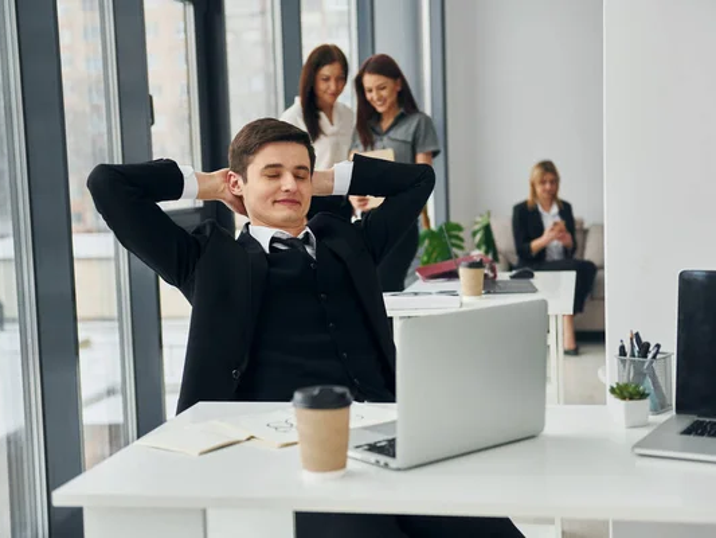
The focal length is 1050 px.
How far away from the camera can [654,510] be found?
1.26 meters

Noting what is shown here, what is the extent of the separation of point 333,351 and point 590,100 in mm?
6390

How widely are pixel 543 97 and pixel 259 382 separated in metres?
6.46

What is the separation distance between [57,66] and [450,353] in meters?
1.56

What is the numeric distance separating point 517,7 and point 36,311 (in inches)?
247

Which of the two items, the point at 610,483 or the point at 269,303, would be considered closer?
the point at 610,483

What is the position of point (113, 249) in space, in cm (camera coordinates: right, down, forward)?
(-75, -6, 323)

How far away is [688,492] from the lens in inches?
51.8

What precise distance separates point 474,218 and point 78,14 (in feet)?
18.5

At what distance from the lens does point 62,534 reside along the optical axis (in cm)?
274

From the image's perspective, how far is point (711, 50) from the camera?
2.25 m

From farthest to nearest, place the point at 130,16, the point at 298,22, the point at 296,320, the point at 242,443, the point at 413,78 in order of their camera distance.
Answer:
the point at 413,78 > the point at 298,22 > the point at 130,16 > the point at 296,320 > the point at 242,443

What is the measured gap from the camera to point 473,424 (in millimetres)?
1489

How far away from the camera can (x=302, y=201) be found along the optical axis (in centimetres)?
223

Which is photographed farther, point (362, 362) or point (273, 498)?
point (362, 362)

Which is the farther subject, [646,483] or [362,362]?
[362,362]

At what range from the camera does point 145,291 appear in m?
3.36

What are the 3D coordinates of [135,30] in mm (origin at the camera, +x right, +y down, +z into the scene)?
(-683, -730, 3223)

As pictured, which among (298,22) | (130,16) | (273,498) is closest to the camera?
(273,498)

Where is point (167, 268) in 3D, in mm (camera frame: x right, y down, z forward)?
(-388, -1, 2142)

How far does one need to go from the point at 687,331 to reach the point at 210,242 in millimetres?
977

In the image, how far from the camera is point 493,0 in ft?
26.9

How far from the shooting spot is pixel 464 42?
8.30 m
